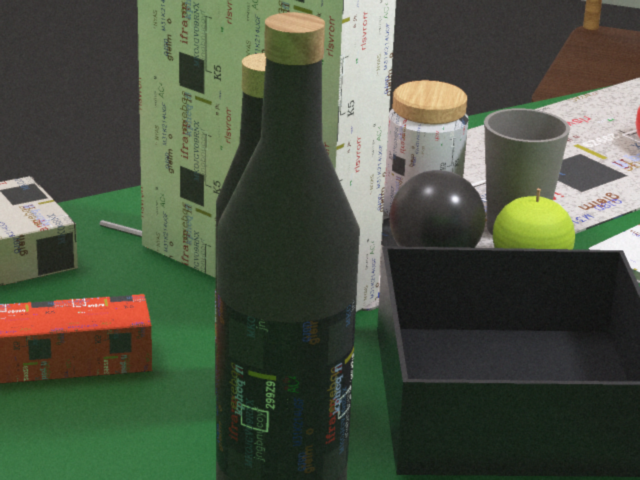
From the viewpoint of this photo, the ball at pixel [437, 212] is 1.14 m away.
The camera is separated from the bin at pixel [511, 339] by 1.09 m.
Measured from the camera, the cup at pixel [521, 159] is 1.18 m away.
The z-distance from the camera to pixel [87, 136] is 3.43 m.
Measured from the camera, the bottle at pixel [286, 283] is 0.80 m away.
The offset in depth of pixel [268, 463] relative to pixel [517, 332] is -0.25 m.
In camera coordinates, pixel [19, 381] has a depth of 1.02 m.
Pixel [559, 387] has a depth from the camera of 0.92 m.
